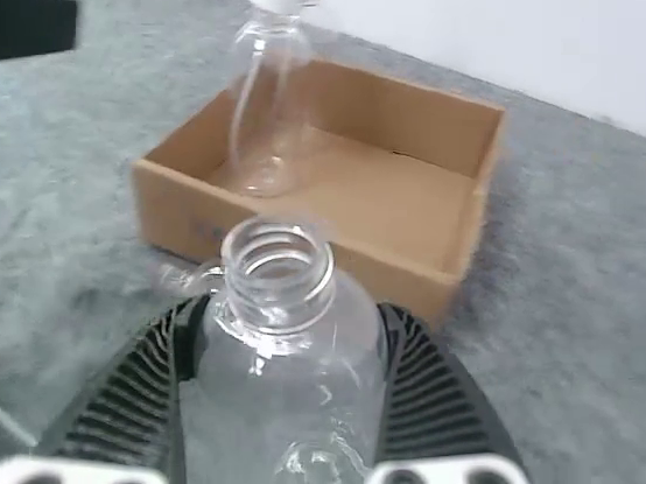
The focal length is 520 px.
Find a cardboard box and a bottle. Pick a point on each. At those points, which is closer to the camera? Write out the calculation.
Cardboard box: pixel (399, 169), depth ~ 34.5 cm
Bottle: pixel (282, 405), depth ~ 11.1 cm
Comparison: 11.1 < 34.5
Closer: bottle
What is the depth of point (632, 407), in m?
0.23
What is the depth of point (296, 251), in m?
0.12
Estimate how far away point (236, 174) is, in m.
0.33
